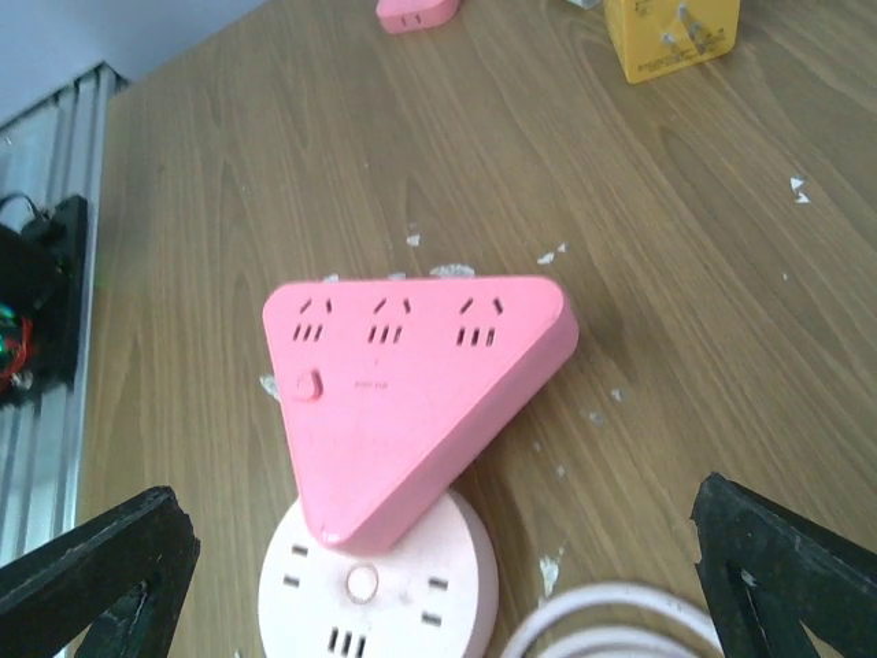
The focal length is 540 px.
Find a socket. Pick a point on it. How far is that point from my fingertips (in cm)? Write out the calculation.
Where the fingertips would meet: pixel (443, 515), depth ≈ 9.6 cm
Socket: pixel (421, 599), depth ≈ 20.7 cm
Ahead = object depth - fingertip depth = 20.7 - 9.6 = 11.1 cm
Right of the fingertips ≈ -0.8 cm
Down from the fingertips ≈ 7.1 cm
Distance = sqrt(ahead^2 + right^2 + down^2) = sqrt(11.1^2 + (-0.8)^2 + 7.1^2) = 13.2 cm
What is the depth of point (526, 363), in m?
0.21
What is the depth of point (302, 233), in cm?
36.6
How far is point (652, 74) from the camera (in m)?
0.32
